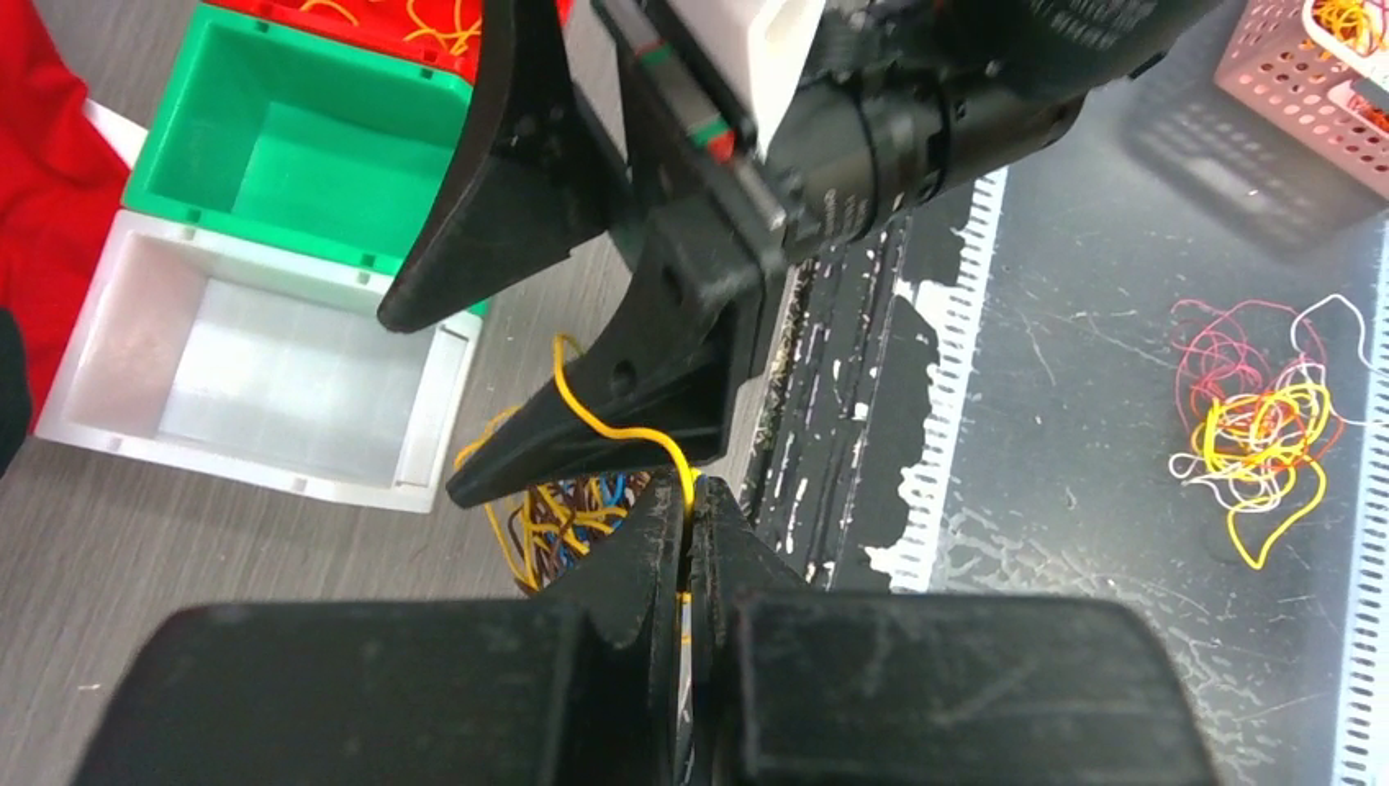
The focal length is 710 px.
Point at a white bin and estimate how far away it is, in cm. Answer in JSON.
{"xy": [238, 377], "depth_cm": 42.6}
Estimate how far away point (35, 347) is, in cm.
40.4
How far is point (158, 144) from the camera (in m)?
0.363
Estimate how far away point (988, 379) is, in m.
0.507
